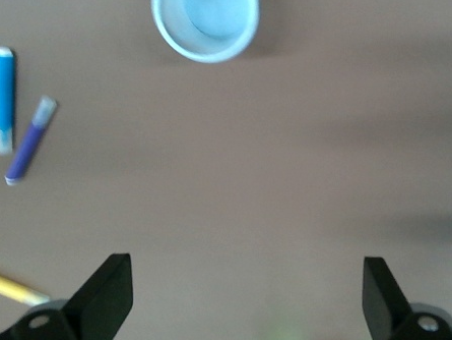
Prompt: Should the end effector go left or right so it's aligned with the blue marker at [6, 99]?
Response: My answer: left.

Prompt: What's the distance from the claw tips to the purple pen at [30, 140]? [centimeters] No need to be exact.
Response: Around 44 centimeters, I'd say.

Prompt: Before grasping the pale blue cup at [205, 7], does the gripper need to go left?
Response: yes

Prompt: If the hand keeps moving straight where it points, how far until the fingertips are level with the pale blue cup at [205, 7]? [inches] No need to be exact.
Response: 11 inches ahead.

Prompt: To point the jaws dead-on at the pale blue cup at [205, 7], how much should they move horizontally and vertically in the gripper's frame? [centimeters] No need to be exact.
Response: You'd move 7 centimeters to the left and 15 centimeters up.

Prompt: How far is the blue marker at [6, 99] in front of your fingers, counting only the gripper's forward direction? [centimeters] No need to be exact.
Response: The blue marker at [6, 99] is 31 centimeters ahead.

